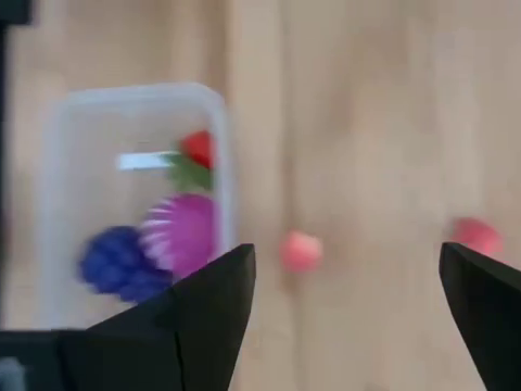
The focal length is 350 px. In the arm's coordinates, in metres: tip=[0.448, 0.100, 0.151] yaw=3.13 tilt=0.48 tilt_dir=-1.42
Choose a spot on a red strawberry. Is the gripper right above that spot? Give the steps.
Red strawberry: at (197, 144)
Going straight down, the gripper lands at: (344, 245)
Gap right in the picture ~ -0.114 m
Gap up in the picture ~ 0.077 m
Picture right, in the arm's axes = (cos(yaw), sin(yaw)) = (cos(3.13), sin(3.13)) = (-1.000, 0.012)
Picture up, in the arm's axes = (-sin(yaw), cos(yaw)) = (-0.012, -1.000)
Move = gap right * picture right + gap up * picture up = -0.114 * (-1.000, 0.012) + 0.077 * (-0.012, -1.000) = (0.113, -0.078) m
New position = tip + move = (0.448, 0.100) + (0.113, -0.078) = (0.561, 0.022) m
Length of the move = sqrt(0.113**2 + (-0.078)**2) = 0.137 m
Lined up (within 0.02 m)? 0.137 >= 0.02, so no
